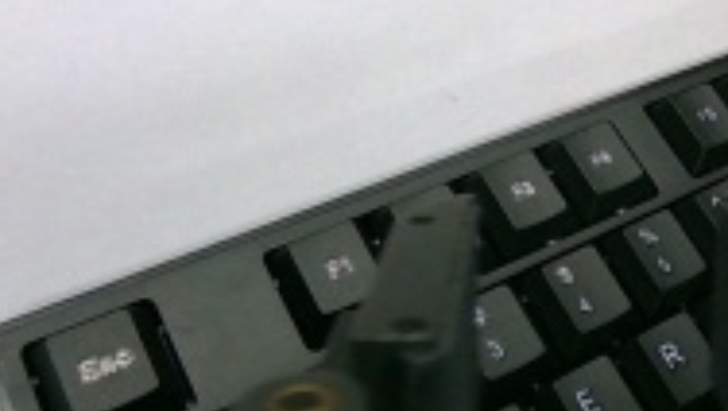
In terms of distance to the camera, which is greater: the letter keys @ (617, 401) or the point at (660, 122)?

the point at (660, 122)

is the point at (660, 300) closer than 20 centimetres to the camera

yes

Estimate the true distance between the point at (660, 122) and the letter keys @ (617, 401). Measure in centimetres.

6.5 centimetres

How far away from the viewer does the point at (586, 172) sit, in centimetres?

15.8 centimetres

